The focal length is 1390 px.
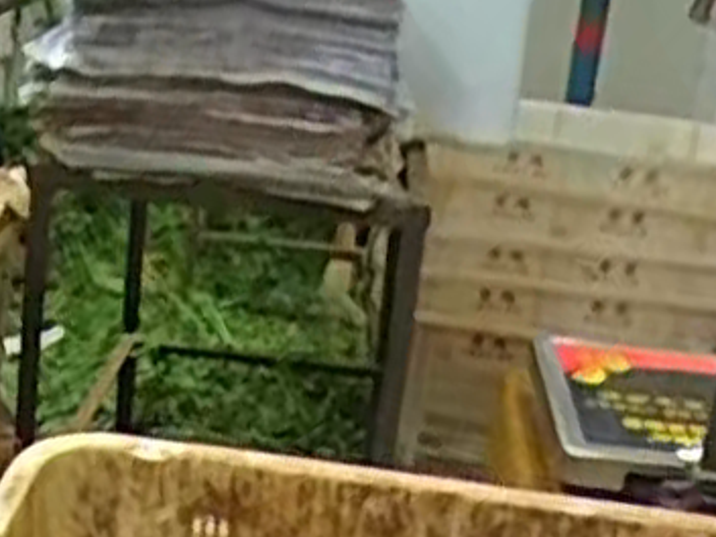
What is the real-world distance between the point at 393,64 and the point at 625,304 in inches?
45.80

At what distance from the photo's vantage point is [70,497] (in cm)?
113.1

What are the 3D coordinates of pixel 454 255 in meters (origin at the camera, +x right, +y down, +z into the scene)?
(0.191, -0.026, 2.891)

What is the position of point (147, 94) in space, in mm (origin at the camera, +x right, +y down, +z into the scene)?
(-263, -219, 1733)

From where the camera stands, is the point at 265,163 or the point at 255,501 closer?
the point at 255,501

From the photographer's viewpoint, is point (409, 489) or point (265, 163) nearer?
point (409, 489)

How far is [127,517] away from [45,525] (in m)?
0.07

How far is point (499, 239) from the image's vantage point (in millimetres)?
2941

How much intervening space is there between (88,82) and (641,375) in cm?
92.4

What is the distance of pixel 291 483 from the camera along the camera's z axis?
44.61 inches

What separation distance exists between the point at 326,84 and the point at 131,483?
759 mm

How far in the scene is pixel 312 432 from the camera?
294.5 centimetres

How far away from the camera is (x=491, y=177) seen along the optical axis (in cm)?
292.2

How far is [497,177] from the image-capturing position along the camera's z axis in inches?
113.02

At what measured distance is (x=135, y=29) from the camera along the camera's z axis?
167.9cm

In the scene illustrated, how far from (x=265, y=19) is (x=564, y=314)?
1282mm

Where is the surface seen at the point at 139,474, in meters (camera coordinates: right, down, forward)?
(-0.180, 0.171, 1.136)

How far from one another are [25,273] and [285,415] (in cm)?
81.9

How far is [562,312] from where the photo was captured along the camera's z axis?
112.11 inches

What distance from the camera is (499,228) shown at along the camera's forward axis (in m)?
2.95
